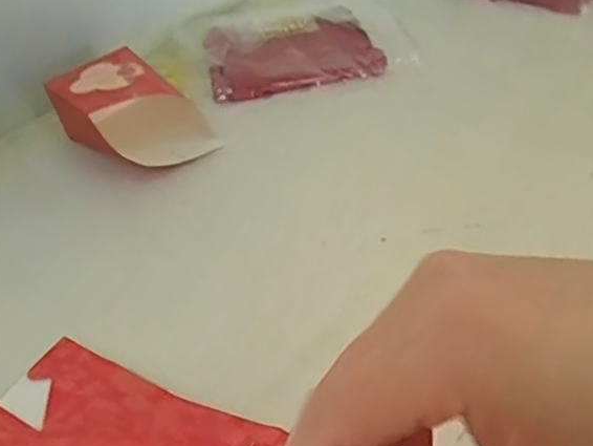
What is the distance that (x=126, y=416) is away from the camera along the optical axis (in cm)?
43.7

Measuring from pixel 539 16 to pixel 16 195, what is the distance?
2.088ft

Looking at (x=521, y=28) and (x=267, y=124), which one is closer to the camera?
(x=267, y=124)

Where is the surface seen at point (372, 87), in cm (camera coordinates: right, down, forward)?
(8.3, -14.7, 72.4)

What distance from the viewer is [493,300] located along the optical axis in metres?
0.147

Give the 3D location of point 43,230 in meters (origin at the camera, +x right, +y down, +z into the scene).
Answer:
(-0.235, 0.007, 0.619)

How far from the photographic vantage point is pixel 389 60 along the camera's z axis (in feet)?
2.463

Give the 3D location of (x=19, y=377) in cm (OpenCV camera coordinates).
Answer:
(-19.9, 11.0, 47.7)

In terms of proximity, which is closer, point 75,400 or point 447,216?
point 75,400

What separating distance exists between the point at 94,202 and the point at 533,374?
558 mm

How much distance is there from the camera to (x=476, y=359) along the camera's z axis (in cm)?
14.4

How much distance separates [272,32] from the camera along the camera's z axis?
2.678 ft

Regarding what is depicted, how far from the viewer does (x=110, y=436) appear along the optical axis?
16.85 inches

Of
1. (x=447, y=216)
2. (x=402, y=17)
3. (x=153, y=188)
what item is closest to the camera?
(x=447, y=216)

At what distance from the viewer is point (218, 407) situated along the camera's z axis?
0.439 metres

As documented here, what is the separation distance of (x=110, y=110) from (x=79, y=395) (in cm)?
26.0

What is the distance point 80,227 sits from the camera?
2.031 ft

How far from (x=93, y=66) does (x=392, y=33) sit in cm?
35.0

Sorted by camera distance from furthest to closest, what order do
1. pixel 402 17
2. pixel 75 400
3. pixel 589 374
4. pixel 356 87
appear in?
pixel 402 17
pixel 356 87
pixel 75 400
pixel 589 374

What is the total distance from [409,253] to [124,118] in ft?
0.925

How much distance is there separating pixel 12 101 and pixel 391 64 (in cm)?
42.1

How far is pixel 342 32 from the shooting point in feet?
2.626

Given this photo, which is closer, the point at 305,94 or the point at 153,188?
the point at 153,188
